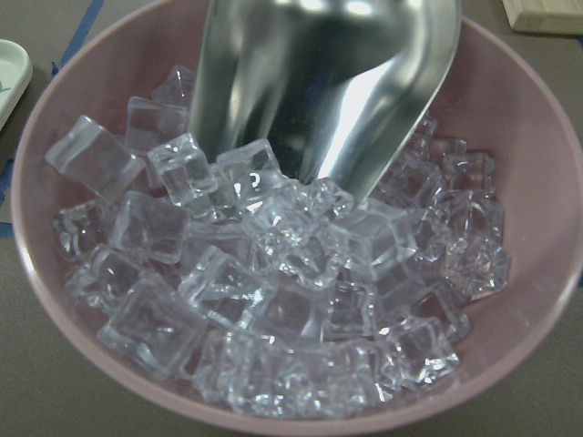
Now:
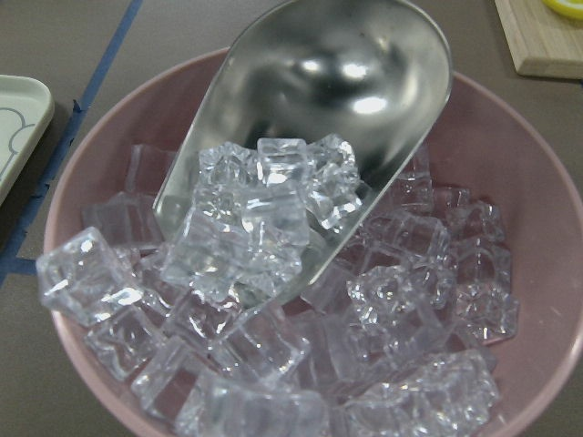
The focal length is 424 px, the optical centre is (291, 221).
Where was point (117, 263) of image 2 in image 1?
moved
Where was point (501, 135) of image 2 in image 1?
[495, 74]
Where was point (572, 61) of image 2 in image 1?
[569, 15]
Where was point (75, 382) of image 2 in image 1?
[57, 344]
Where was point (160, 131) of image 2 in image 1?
[137, 79]
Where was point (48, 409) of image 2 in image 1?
[29, 371]
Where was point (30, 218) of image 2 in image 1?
[9, 182]
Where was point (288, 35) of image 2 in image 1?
out of view
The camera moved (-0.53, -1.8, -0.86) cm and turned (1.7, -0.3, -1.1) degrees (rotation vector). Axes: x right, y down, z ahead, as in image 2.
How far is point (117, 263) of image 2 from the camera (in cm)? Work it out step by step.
In image 1: it moved, so can't triangulate
Depth by eye ≈ 16.3 cm
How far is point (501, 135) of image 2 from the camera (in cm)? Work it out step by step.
In image 1: (495, 74)
Lens distortion: small
Without the rotation = (495, 74) rotated by (-1.7, 0.3, 1.1) degrees = (498, 92)
Disparity in y = 92 − 135 = -43 px
Pixels from centre = 92 − 221 = -129 px
Depth = (focal length × move down − pixels from centre × move ahead) ÷ disparity = (424 × (-1.8) − (-129) × (-0.86)) ÷ (-43) = (-763.2 − 110.94) ÷ (-43) = -874.14 ÷ (-43) = 20.3 cm
